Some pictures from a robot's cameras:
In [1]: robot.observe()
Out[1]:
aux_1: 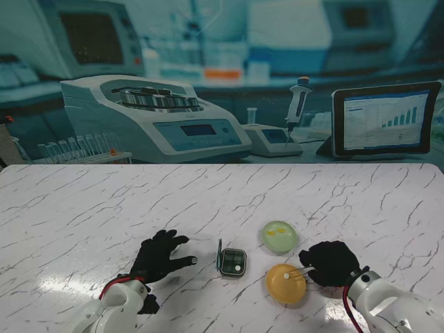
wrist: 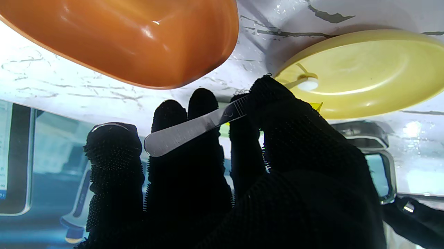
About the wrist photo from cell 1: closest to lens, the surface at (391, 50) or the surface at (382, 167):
the surface at (391, 50)
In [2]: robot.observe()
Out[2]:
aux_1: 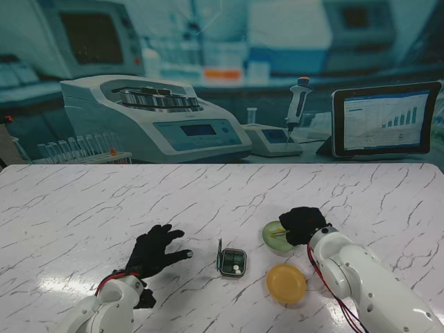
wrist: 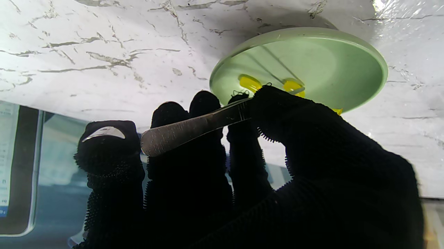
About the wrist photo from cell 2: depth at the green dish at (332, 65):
11.6 cm
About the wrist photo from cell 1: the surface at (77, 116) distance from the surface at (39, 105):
6.5 cm
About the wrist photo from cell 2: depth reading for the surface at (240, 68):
13.1 cm
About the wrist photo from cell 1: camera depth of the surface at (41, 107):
36.4 cm
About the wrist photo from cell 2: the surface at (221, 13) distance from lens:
9.9 cm
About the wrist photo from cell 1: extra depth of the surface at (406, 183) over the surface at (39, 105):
12.8 cm
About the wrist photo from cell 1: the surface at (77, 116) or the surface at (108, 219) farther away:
the surface at (77, 116)
